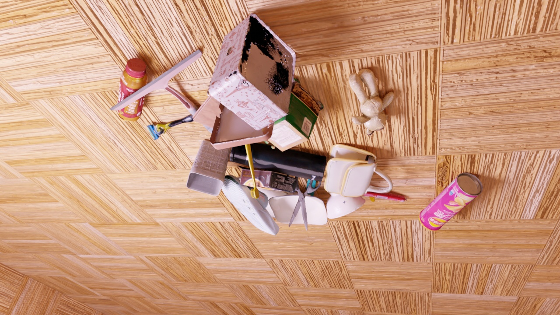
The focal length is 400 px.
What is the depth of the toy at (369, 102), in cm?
83.9
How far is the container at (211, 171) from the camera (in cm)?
106.8
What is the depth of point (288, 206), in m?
1.170
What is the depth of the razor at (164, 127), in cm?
101.8
